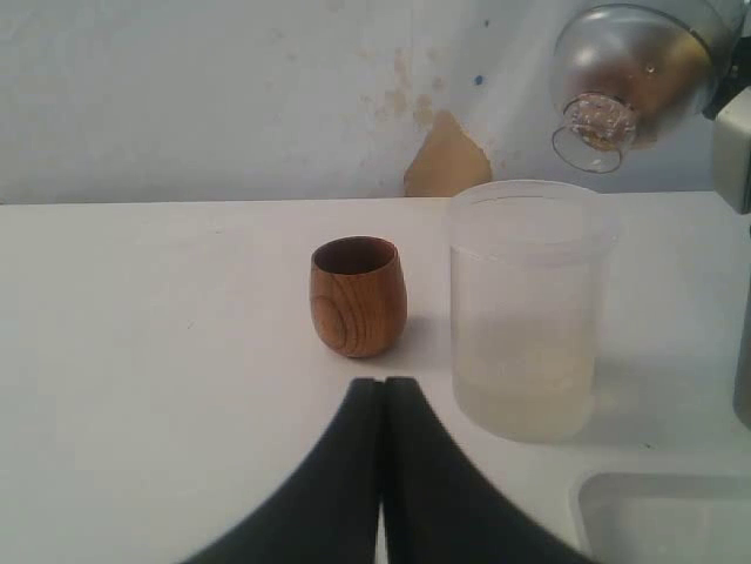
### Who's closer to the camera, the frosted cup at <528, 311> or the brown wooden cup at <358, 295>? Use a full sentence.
The frosted cup at <528, 311> and the brown wooden cup at <358, 295> differ in depth, and the closer of them is the frosted cup.

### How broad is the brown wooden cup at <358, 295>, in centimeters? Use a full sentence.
Edge to edge, the brown wooden cup at <358, 295> spans 7.1 centimetres.

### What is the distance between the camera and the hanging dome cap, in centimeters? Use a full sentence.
The distance between the camera and the hanging dome cap comes out to 26.1 centimetres.

